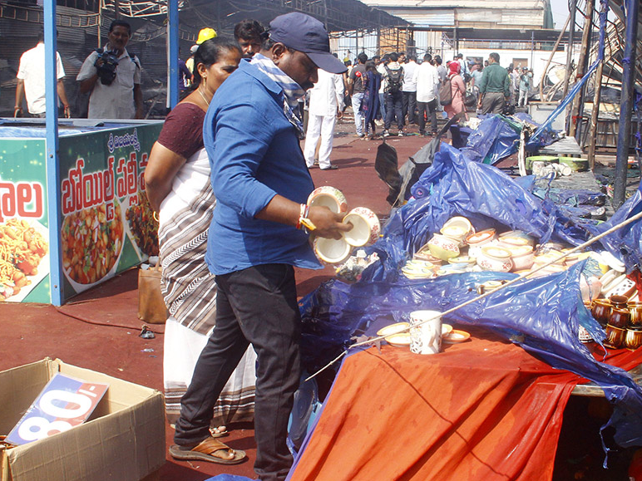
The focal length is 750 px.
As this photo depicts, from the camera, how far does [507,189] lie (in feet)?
14.1

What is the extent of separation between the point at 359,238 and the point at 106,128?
3996 millimetres

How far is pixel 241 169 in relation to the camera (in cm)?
272

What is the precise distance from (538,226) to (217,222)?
1869mm

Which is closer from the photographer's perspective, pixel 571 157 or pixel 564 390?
pixel 564 390

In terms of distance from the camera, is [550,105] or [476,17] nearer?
[550,105]

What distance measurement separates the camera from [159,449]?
9.66 ft

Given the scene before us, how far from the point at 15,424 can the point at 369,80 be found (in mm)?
14904

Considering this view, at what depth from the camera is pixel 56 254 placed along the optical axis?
18.2 ft

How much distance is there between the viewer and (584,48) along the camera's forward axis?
11784 millimetres

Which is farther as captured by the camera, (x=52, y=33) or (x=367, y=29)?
(x=367, y=29)

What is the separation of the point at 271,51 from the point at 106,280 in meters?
3.80

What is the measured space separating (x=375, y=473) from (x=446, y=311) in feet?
1.92

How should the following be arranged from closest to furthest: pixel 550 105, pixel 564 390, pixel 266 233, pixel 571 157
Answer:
pixel 564 390
pixel 266 233
pixel 571 157
pixel 550 105

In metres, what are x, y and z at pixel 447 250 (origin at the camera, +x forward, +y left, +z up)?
(3.84, -0.66, -0.05)

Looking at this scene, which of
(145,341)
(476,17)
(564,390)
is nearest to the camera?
(564,390)

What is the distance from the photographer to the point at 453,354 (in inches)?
102

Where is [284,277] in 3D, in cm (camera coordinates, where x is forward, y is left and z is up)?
(295, 14, -14)

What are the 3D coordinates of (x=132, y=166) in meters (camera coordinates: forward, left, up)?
(6.46, 1.56, 0.61)

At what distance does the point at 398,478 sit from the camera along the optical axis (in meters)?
2.40

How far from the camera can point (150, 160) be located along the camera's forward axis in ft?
11.8

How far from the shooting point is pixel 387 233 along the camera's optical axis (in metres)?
4.57

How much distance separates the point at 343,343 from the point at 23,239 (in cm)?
332
